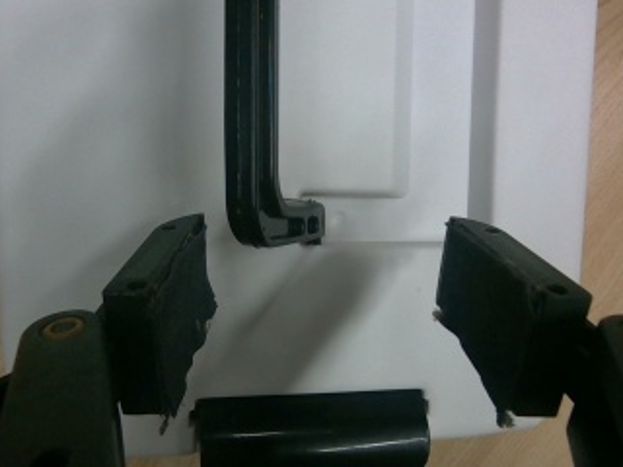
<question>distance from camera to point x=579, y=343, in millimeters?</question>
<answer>72 mm</answer>
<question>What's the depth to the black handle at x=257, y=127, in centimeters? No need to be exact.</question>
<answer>8 cm</answer>
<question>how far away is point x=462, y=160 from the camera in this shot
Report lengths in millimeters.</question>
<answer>136 mm</answer>
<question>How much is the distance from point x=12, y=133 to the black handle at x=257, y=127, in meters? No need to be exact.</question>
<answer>0.08 m</answer>
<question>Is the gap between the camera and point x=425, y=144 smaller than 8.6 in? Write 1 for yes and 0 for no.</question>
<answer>1</answer>
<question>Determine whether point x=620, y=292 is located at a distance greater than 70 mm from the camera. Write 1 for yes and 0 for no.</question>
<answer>1</answer>
